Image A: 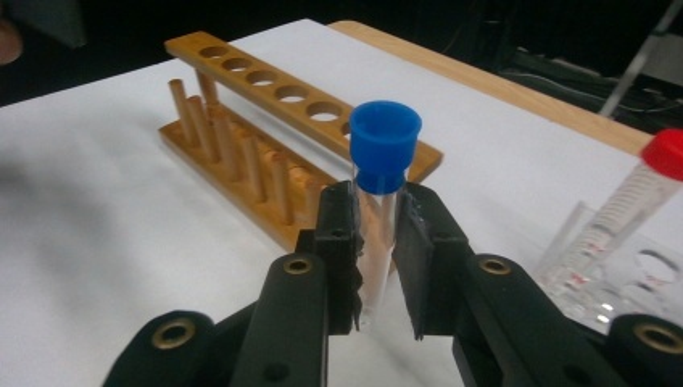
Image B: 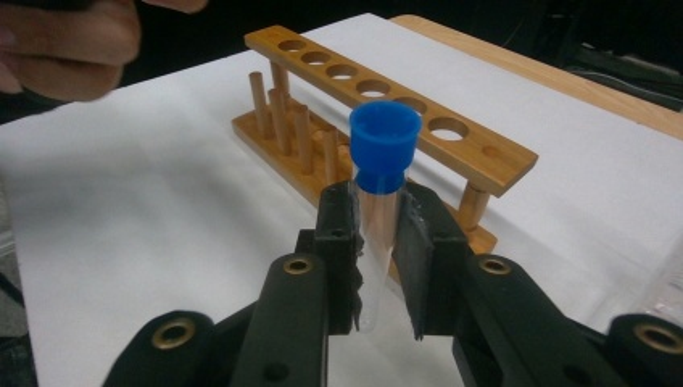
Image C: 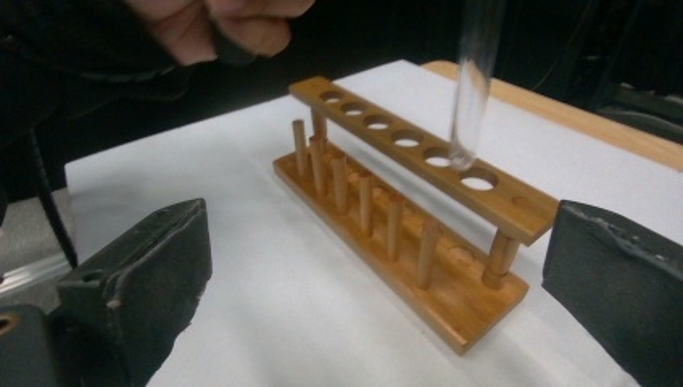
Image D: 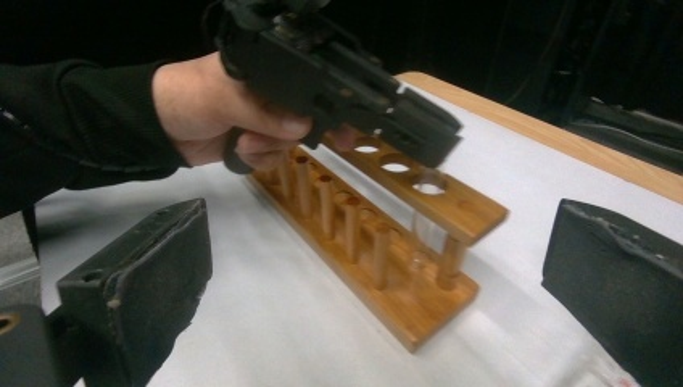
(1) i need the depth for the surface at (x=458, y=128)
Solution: approx. 7.6 inches
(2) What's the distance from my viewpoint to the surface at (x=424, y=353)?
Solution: approx. 8.7 inches
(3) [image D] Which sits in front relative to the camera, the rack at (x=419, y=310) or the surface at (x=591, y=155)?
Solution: the rack at (x=419, y=310)
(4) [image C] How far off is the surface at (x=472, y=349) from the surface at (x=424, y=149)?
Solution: approx. 5.1 inches
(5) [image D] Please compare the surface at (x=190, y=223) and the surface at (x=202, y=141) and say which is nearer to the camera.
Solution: the surface at (x=190, y=223)
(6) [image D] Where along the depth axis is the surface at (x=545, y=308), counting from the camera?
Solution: approx. 9.7 inches
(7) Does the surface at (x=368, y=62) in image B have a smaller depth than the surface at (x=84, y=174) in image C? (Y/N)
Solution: N
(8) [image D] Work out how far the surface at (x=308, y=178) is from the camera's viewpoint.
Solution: approx. 10.7 inches
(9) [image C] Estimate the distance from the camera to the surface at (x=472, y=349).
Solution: approx. 8.5 inches
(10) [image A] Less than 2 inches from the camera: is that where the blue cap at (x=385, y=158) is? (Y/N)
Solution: N
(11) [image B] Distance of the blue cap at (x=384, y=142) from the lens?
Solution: approx. 2.5 inches
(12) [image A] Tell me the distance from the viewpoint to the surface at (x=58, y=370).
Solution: approx. 7.3 inches
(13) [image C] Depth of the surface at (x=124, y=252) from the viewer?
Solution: approx. 2.5 inches
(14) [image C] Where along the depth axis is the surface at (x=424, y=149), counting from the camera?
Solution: approx. 9.1 inches
